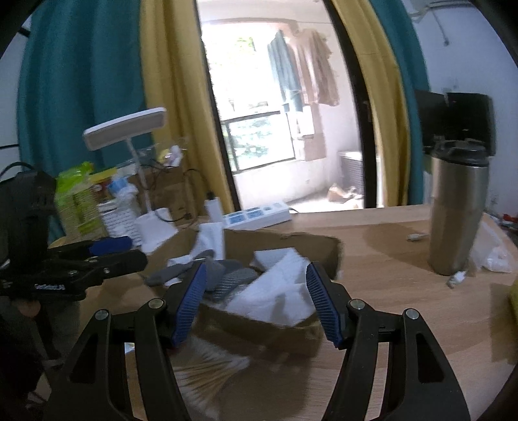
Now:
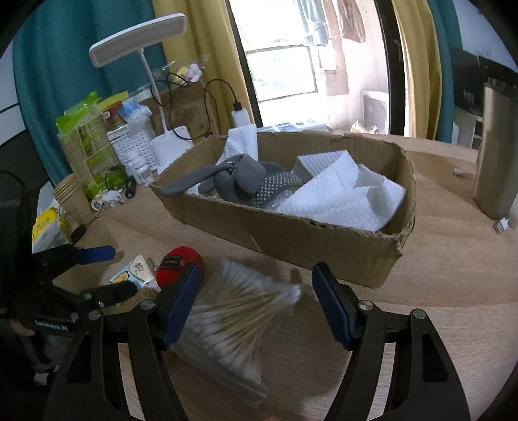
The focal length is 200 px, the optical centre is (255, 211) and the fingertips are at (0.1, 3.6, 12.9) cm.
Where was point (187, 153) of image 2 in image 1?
[166, 242]
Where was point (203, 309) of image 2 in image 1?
[177, 369]
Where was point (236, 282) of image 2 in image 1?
[201, 353]
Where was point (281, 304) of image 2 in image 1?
[233, 369]
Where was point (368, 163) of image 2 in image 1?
[313, 255]
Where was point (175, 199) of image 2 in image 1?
[156, 289]
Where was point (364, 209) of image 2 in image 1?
[297, 301]
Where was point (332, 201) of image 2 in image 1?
[273, 295]
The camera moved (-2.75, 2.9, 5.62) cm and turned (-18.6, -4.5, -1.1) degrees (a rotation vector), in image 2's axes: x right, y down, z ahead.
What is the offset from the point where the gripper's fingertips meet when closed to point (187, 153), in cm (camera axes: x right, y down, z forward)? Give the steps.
In image 1: (166, 242)
Lens distortion: too large to triangulate
Depth ≈ 26.2 cm
Right of the camera ≈ -9.6 cm
Down from the camera ≈ -8.2 cm
From the fingertips = (right, down, depth) − fingertips = (-9.6, -8.2, 26.2) − (0.1, 3.6, 12.9) = (-9.7, -11.8, 13.3) cm
Between the fingers? no
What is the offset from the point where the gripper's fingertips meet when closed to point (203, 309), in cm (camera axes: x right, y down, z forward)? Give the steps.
In image 1: (177, 369)
Lens distortion: too large to triangulate
Depth ≈ 12.1 cm
Right of the camera ≈ -3.6 cm
Down from the camera ≈ 6.6 cm
From the fingertips = (right, down, depth) − fingertips = (-3.6, 6.6, 12.1) − (0.1, 3.6, 12.9) = (-3.7, 3.0, -0.8) cm
Between the fingers? no
